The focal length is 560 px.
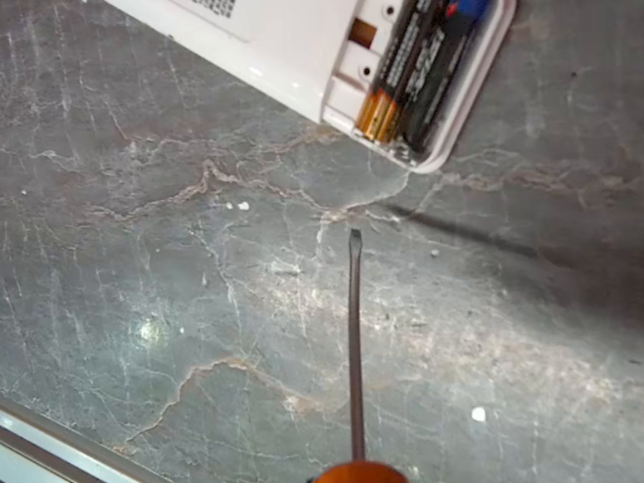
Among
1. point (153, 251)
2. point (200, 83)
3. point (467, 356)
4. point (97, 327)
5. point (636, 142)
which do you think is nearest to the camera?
point (636, 142)

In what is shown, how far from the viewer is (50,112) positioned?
9.17 inches

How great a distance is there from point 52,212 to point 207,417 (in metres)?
0.10

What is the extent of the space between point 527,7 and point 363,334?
104 millimetres

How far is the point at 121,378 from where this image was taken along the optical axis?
242 millimetres

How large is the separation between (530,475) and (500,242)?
6.9 centimetres

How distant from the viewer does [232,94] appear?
19.3cm

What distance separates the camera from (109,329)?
0.786ft

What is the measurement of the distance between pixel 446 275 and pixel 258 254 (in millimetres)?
68

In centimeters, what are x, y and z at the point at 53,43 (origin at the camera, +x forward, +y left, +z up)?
(22.6, 10.2, 7.1)

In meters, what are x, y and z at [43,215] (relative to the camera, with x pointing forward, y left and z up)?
(0.245, 0.116, 0.010)

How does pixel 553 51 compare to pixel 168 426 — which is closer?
pixel 553 51

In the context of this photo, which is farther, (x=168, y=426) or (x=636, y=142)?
(x=168, y=426)

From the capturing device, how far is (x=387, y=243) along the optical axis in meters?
0.18

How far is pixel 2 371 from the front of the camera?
0.911 feet

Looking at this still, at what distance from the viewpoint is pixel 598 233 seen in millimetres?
148

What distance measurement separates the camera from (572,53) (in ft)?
0.47
